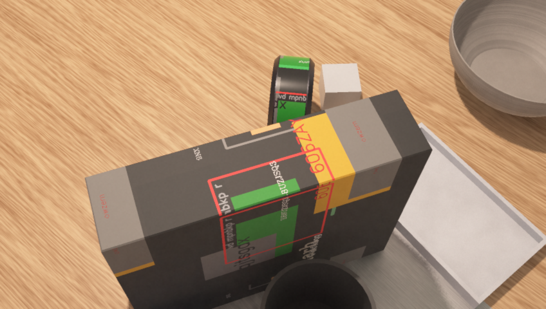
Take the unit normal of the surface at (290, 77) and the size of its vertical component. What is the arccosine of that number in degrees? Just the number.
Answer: 5
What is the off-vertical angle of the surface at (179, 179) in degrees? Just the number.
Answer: 90
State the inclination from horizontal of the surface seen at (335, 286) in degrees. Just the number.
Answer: 90
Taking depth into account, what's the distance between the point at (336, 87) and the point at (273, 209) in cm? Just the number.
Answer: 22.4
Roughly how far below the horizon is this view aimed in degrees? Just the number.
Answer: 58
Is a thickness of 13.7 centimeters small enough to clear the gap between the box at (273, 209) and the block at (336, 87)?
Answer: no
